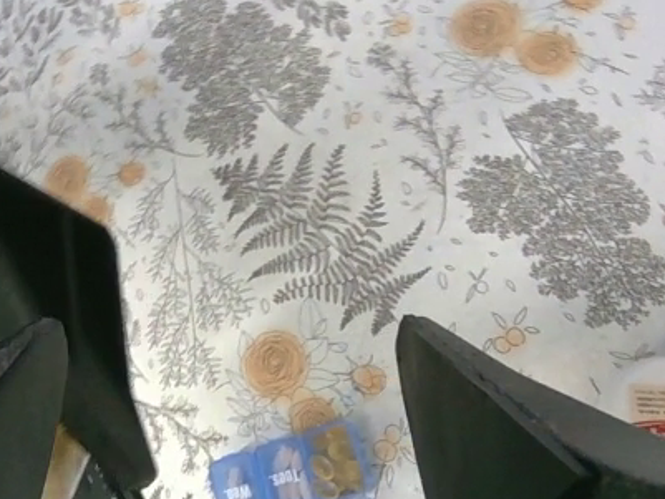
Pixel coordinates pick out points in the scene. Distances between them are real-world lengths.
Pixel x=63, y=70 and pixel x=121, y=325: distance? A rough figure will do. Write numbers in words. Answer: Three hundred ninety-five millimetres.
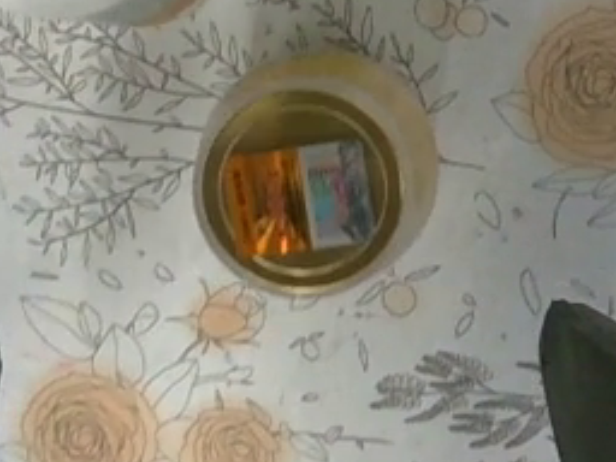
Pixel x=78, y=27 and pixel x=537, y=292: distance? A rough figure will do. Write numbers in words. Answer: One hundred forty-three millimetres.
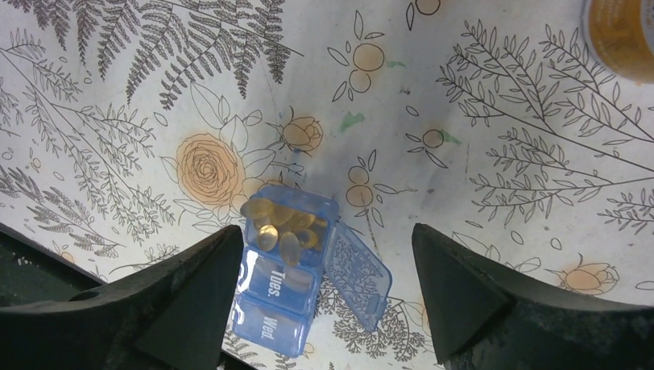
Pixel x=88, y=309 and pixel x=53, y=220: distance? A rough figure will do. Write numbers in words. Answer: Two hundred fifteen millimetres.
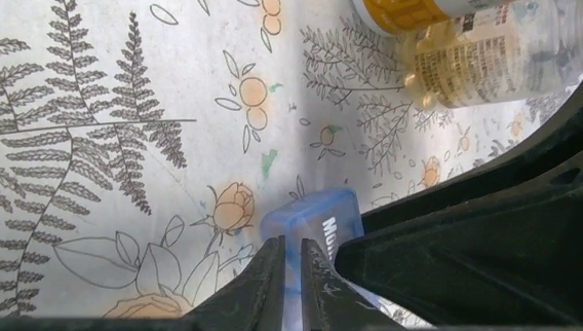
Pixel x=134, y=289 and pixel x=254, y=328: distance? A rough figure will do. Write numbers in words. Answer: Sixty-nine millimetres.
